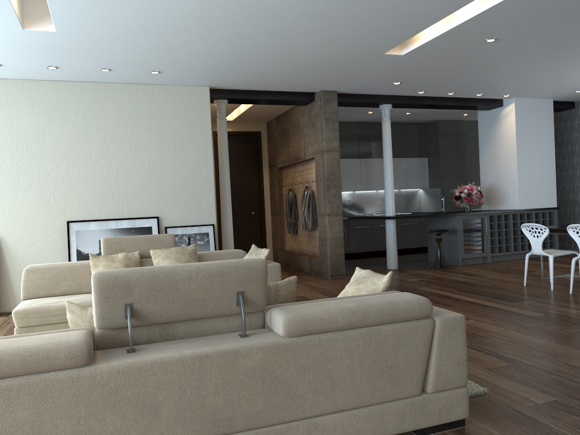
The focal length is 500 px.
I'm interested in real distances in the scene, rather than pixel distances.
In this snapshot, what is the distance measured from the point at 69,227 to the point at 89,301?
2252 mm

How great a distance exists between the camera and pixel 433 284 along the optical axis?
23.1 feet

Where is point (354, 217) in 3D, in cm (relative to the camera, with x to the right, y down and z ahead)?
(137, 1, 1063)

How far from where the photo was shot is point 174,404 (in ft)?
6.83

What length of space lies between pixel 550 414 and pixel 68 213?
5.99m

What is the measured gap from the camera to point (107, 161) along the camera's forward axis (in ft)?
22.4

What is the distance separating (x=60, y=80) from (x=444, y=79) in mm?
5446

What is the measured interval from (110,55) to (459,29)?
3.86m

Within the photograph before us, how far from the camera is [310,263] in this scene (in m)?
8.75

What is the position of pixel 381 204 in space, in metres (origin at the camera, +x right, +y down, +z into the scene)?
(2.14, -0.30, 11.77)

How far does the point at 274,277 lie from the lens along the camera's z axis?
5343mm

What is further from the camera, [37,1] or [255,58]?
[255,58]

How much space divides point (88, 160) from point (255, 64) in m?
2.59

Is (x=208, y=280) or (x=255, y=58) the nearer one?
(x=208, y=280)

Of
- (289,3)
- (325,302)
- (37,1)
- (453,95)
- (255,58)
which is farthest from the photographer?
(453,95)

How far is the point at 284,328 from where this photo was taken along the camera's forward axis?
2256 mm

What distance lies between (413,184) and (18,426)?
418 inches

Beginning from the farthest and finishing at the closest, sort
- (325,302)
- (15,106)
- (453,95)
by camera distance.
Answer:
(453,95) > (15,106) > (325,302)

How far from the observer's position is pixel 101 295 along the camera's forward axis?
215 cm

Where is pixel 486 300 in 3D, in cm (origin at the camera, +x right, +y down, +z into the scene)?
(227, 96, 578)

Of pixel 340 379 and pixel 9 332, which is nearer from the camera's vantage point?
pixel 340 379

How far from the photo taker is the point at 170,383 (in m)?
2.08

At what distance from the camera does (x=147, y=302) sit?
7.29 feet
